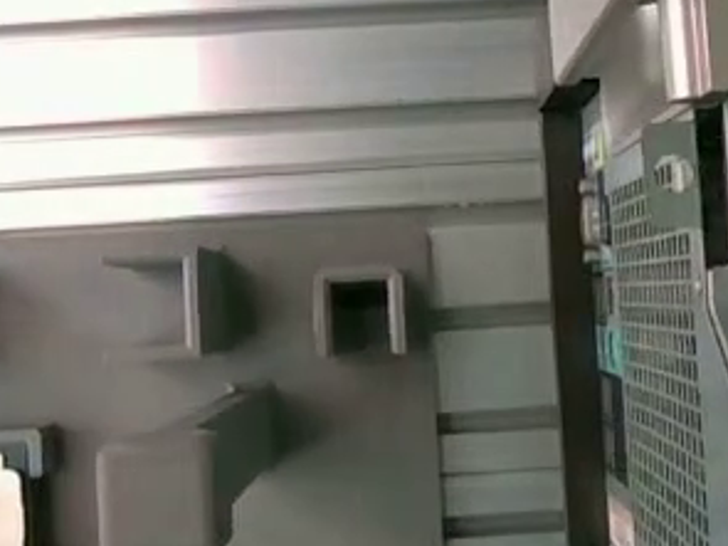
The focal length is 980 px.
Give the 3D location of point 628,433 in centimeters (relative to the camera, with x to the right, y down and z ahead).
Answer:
(8.5, 5.2, 31.1)

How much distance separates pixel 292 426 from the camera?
0.372 metres

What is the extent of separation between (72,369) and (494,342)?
0.523 ft

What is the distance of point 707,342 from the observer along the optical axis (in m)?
0.219

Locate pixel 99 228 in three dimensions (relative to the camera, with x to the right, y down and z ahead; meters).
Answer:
(-0.101, -0.017, 0.385)

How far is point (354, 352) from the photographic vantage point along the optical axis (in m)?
0.370

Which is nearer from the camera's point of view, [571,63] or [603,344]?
[571,63]

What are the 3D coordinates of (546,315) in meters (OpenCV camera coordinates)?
(0.070, 0.016, 0.374)

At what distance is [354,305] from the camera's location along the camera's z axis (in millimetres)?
358

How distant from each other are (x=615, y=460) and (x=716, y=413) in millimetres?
125

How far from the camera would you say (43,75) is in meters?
0.385

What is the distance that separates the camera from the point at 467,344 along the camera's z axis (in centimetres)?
37.5

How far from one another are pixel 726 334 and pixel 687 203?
0.102ft

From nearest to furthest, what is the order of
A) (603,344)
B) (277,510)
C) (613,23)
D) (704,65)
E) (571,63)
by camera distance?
(704,65) < (613,23) < (571,63) < (603,344) < (277,510)

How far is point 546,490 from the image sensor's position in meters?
0.372

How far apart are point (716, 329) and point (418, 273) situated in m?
0.170

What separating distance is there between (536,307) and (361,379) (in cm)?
7.2

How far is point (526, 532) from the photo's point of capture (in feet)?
1.220

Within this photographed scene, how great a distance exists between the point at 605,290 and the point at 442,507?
4.19 inches

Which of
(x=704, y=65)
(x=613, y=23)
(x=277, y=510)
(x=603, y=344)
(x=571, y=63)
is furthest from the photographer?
(x=277, y=510)

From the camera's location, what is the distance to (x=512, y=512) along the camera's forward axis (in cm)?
37.2

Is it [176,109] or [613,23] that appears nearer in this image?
[613,23]

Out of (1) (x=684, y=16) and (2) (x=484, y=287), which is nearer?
(1) (x=684, y=16)
